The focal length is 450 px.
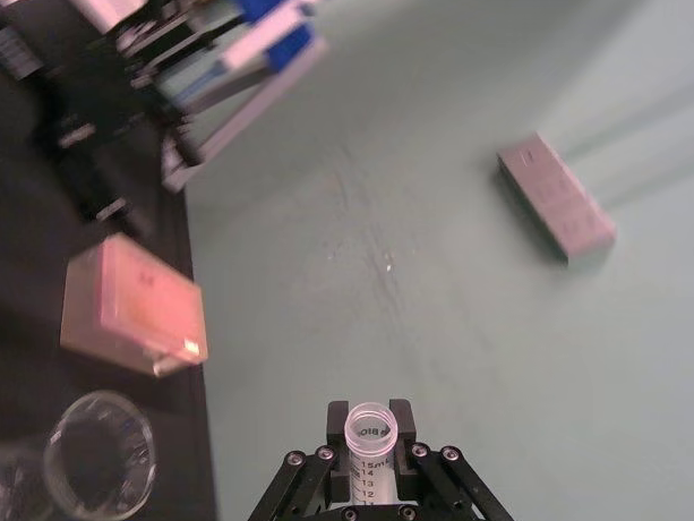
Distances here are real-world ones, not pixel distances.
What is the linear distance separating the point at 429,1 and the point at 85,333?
1197 mm

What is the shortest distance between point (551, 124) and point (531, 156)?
111 mm

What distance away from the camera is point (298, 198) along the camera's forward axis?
3.420 feet

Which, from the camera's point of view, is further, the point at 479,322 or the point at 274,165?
the point at 274,165

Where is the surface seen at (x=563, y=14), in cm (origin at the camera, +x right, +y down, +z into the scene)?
(49.2, -56.0, 99.8)

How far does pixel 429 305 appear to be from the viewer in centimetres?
82.0

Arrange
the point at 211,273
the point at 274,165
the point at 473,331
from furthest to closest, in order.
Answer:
the point at 274,165 > the point at 211,273 > the point at 473,331

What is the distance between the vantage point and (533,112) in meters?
0.92

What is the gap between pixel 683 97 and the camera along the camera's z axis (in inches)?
31.90

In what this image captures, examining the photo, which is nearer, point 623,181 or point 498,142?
point 623,181

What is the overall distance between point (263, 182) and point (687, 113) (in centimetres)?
88.4

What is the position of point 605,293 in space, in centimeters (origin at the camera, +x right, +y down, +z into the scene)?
(42.0, 5.4, 71.8)

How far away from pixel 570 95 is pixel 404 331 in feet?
1.94

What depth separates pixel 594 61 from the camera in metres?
0.92

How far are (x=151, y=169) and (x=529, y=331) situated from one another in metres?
0.63

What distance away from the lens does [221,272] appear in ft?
3.39

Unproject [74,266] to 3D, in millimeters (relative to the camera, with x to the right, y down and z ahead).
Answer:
(-235, 5, 383)

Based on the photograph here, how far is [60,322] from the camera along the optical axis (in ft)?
1.17

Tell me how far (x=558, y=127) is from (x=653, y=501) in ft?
2.16

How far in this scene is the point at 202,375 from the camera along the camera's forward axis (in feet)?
1.63

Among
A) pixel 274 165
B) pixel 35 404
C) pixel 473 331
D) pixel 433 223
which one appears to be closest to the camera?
pixel 35 404

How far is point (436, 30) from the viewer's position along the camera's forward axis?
1124 millimetres
